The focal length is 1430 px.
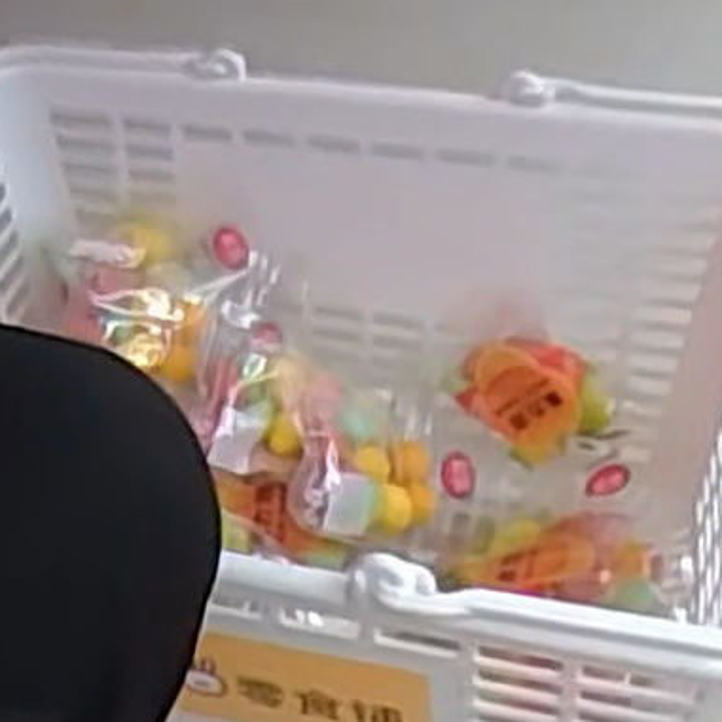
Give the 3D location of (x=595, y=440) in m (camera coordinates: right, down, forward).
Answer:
(0.118, 0.039, 0.751)

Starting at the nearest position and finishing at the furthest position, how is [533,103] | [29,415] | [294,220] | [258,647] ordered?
[29,415], [258,647], [533,103], [294,220]

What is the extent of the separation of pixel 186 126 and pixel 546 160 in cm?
18.0

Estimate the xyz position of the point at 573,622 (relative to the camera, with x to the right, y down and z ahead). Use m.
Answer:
(0.064, 0.078, 0.455)

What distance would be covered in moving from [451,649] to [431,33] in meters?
0.838

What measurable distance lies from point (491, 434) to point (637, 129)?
190mm

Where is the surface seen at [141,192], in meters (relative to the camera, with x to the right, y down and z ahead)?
(-0.118, -0.090, 0.756)

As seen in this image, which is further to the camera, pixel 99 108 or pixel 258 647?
pixel 99 108

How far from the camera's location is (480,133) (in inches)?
26.81

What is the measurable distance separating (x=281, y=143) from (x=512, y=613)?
324 millimetres

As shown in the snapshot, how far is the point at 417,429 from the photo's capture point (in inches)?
29.78

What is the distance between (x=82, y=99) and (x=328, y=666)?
0.337m

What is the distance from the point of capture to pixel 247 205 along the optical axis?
2.430 ft

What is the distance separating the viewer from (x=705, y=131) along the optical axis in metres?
0.651

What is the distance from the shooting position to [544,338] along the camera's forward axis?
738 millimetres

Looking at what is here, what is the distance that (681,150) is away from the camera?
65.9cm

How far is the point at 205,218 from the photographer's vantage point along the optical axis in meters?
0.752

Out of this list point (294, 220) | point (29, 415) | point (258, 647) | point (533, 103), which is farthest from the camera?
point (294, 220)

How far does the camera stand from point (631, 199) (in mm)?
680

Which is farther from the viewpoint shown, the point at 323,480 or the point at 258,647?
the point at 323,480

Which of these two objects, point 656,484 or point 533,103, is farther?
point 656,484

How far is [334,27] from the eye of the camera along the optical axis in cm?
126.4

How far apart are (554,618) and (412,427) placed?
301 millimetres
